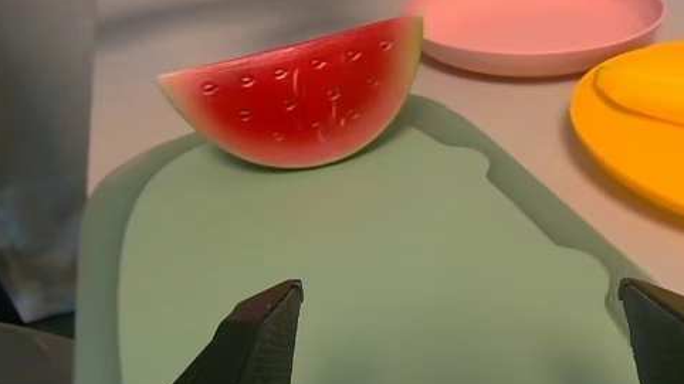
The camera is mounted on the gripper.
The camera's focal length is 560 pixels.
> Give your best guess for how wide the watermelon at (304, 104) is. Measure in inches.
about 2.2 in
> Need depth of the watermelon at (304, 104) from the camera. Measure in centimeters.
about 25.5 cm
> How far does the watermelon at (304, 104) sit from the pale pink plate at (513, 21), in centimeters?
about 20.9 cm
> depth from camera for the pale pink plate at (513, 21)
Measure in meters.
about 0.395 m
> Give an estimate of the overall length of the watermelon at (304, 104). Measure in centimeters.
about 10.4 cm
